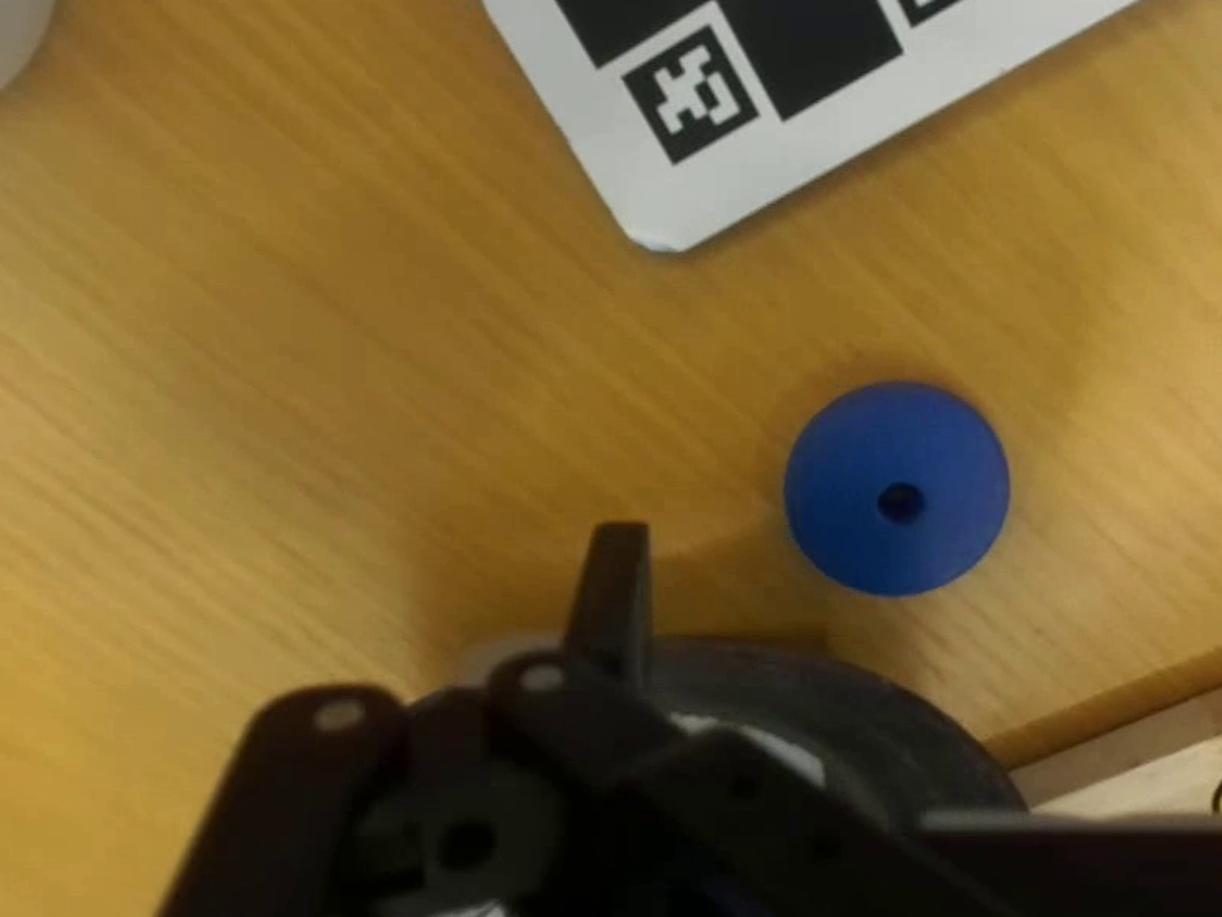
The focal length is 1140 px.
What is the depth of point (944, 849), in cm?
9.3
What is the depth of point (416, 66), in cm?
17.5
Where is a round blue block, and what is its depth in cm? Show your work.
Location: (895, 491)
Endpoints: (785, 489), (1009, 489)
Span in the image = 1009 - 785 = 224 px
Actual span ≈ 3.8 cm
Depth = focal length · actual span / span in the image = 1140 · 3.8 / 224 = 19.3 cm
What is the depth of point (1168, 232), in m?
0.18
